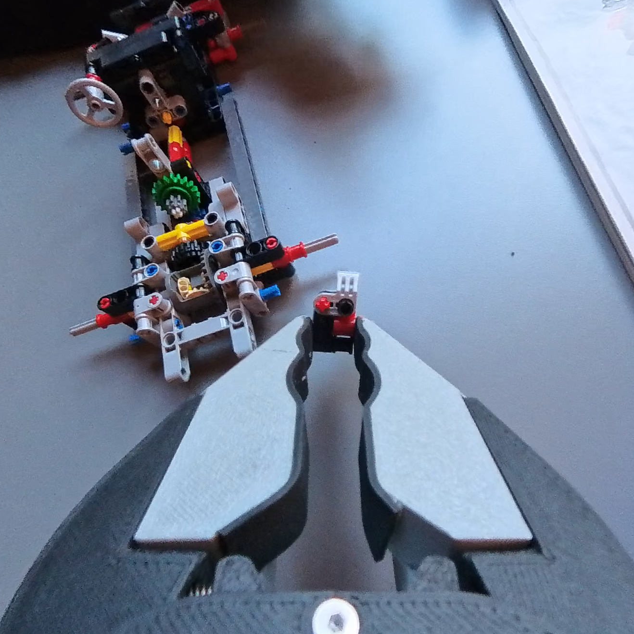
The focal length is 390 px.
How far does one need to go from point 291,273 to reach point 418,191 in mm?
76

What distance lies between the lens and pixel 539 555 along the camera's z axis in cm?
5.6

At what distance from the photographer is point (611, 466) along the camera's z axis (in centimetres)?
12.8

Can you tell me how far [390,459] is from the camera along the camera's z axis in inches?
2.95

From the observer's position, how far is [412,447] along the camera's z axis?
3.07 inches

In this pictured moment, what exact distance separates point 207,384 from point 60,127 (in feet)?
0.753

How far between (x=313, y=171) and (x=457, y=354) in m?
0.127

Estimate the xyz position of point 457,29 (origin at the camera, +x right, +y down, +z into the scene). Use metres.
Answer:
(0.082, -0.164, 0.240)

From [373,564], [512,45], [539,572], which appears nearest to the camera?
[539,572]

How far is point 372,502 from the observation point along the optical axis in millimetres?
70

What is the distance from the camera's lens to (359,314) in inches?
6.97

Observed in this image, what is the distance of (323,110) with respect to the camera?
0.780ft

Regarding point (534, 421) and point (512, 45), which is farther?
point (512, 45)

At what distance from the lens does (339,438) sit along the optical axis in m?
0.155

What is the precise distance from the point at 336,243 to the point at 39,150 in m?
0.233

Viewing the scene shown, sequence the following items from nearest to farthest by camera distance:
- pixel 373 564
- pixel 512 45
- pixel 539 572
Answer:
1. pixel 539 572
2. pixel 373 564
3. pixel 512 45

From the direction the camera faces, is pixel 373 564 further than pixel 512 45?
No

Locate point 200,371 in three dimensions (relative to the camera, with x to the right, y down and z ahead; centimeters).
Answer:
(-5.4, 2.6, 18.3)

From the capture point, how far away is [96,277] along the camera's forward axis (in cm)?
22.4

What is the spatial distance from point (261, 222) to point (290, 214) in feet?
0.062

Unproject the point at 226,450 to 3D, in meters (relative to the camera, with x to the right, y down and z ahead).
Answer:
(-0.018, 0.028, 0.078)

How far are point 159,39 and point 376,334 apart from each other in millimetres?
192
